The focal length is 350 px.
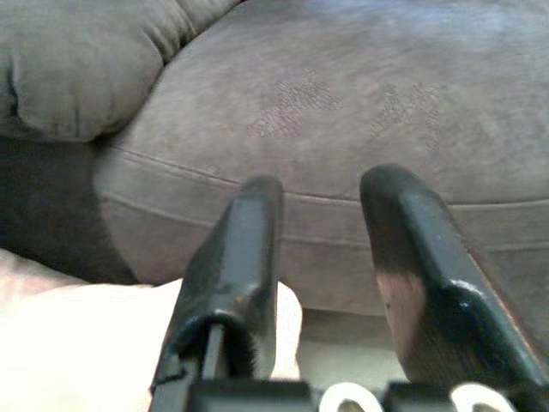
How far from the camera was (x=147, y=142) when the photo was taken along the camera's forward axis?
28.1 centimetres

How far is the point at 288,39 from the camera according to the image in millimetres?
344

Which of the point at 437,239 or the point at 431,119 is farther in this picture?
the point at 431,119

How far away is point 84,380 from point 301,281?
0.645 feet

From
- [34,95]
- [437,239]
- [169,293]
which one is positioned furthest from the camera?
[169,293]

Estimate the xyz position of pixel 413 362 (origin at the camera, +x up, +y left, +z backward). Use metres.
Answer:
(-0.035, -0.029, -0.073)

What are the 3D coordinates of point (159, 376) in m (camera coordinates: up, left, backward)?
(-0.032, 0.021, -0.062)

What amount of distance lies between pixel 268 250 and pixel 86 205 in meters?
0.31

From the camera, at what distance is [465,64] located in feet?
0.96

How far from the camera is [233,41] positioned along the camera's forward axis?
357 millimetres

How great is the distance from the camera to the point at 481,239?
269 mm

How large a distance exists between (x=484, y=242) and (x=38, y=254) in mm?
447

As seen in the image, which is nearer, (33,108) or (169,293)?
(33,108)

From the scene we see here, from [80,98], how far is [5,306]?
0.21 metres

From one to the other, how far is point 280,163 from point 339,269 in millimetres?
109

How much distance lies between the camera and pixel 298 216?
27.5 centimetres

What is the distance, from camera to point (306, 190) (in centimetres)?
26.7

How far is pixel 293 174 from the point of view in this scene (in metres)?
0.27

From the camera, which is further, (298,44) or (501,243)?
(298,44)

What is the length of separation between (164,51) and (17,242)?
10.35 inches

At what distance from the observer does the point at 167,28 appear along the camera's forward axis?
35.2 cm

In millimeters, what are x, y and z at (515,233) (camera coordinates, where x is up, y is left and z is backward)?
(-27, -183, -264)

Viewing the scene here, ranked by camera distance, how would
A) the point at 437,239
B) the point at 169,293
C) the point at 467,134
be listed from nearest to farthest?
the point at 437,239 → the point at 467,134 → the point at 169,293
